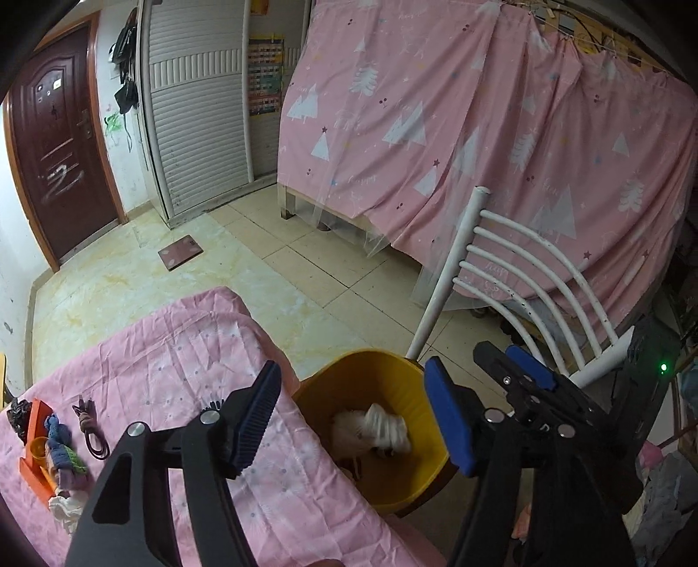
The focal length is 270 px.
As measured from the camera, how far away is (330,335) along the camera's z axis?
119.0 centimetres

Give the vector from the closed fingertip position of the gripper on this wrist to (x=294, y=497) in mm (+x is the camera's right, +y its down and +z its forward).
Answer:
(-44, 123, 34)

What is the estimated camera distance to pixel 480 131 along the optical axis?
0.821m

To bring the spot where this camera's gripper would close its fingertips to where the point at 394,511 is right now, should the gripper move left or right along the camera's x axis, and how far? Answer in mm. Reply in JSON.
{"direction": "right", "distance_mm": 50}

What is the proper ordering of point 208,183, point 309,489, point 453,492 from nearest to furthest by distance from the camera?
point 309,489, point 453,492, point 208,183

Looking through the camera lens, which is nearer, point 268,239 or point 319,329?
point 319,329

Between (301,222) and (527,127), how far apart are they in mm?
1471

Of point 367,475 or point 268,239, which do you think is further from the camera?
point 268,239

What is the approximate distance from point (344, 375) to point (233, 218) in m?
1.729

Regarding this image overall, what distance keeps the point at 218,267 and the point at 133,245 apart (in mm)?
884

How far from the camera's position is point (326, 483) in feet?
0.584

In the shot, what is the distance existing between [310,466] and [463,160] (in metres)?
1.121

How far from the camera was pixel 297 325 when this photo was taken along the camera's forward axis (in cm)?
120.9

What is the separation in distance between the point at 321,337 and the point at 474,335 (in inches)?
30.12

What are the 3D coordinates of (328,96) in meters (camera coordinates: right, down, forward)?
(-0.112, -1.025, 1.085)

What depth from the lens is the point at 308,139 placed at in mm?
1265

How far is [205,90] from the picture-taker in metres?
1.178

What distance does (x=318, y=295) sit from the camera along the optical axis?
1.344 metres

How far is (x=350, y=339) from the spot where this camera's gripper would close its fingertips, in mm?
1065

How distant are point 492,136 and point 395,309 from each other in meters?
0.922

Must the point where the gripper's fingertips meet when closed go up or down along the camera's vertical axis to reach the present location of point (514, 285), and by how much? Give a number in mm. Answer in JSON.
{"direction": "up", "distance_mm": 87}

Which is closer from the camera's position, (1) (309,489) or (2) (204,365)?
(1) (309,489)

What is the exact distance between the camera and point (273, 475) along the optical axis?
6.89 inches

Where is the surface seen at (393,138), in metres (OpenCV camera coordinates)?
(0.191, -0.716, 1.042)

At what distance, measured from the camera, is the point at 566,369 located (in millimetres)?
313

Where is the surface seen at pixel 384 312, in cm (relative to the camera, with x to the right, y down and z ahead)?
(16.3, 7.5, 130.6)

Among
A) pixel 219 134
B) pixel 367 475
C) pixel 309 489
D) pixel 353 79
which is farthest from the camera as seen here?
pixel 219 134
